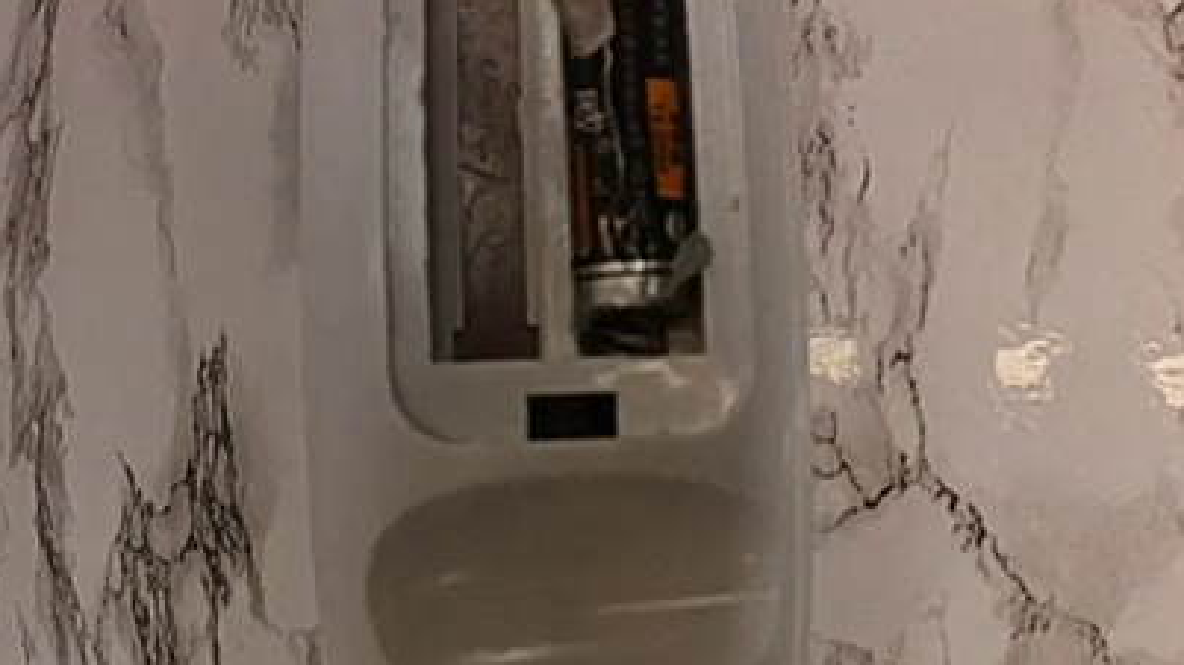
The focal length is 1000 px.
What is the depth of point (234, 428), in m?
0.25
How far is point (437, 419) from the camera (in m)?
0.08
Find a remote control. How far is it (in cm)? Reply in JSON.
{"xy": [558, 657], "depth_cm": 7.6}
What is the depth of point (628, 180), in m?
0.08
